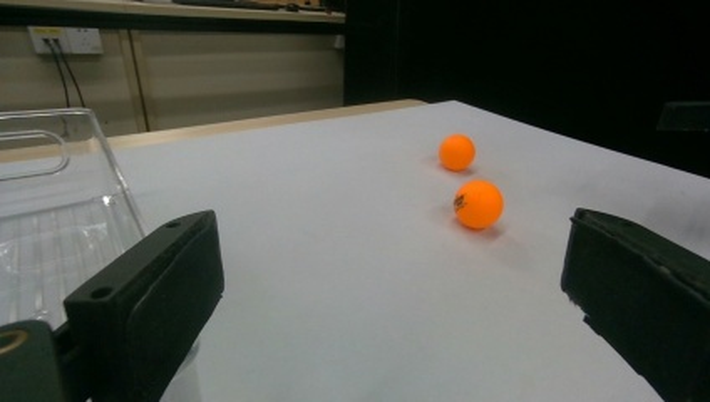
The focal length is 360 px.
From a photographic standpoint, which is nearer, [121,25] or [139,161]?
[139,161]

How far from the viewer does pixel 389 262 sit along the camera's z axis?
0.852 feet

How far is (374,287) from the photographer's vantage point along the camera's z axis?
235mm

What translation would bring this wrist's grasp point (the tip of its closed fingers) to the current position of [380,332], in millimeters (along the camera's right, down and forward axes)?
(5, 66, 91)

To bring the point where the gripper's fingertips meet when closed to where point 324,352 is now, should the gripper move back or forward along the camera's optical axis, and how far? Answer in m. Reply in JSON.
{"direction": "forward", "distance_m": 0.076}

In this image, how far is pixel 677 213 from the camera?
1.232ft

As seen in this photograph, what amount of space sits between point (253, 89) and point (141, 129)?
482mm

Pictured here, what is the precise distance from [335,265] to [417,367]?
0.088m

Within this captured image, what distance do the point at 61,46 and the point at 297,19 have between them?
804 millimetres

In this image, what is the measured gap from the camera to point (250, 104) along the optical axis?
162.6 cm

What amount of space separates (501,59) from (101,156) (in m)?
0.995

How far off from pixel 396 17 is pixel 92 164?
120.0cm

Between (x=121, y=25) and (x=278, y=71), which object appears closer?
(x=121, y=25)

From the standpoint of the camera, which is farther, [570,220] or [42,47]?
[42,47]

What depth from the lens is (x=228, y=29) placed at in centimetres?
136.6

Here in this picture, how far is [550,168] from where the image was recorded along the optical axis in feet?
1.471

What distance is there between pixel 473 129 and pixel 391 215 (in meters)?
0.297

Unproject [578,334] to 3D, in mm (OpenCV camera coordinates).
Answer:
(134, 80, 217)

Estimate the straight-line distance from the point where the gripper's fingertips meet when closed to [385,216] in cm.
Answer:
19.9

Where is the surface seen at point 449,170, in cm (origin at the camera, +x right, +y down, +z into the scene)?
(10.7, -3.6, 41.2)

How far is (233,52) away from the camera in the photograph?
1.482 m

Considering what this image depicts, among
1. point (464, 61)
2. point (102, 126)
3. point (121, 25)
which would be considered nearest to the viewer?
point (464, 61)

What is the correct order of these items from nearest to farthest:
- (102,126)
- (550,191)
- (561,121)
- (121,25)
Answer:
(550,191) < (561,121) < (121,25) < (102,126)

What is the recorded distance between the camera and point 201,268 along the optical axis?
0.077 metres

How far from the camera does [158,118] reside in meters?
1.423

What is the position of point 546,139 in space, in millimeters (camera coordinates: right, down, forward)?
(285, -92, 539)

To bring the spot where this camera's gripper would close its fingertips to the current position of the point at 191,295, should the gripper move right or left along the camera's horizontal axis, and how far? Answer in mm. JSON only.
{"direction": "left", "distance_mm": 42}
